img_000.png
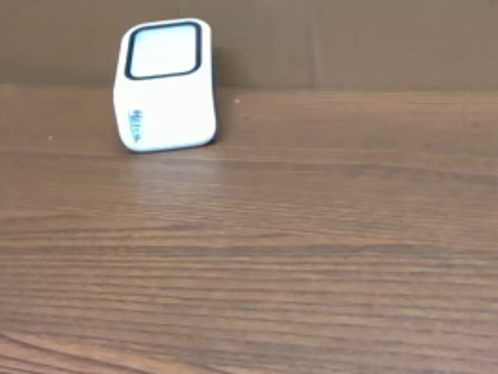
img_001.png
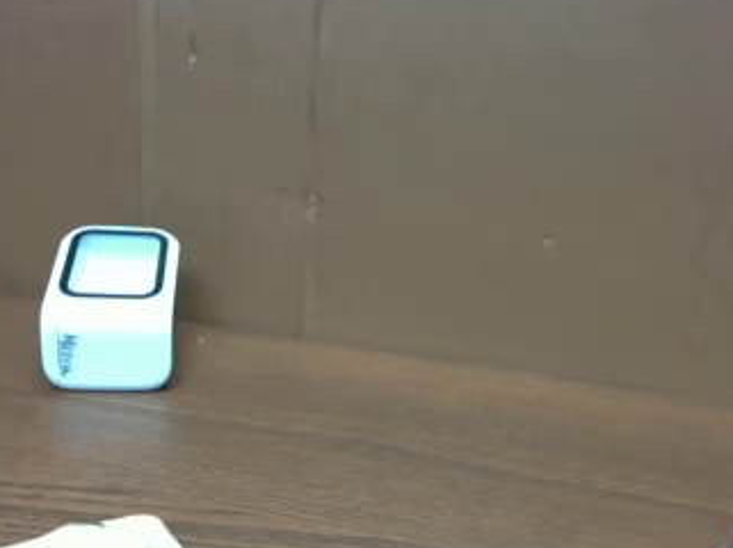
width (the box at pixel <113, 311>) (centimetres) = 8.9
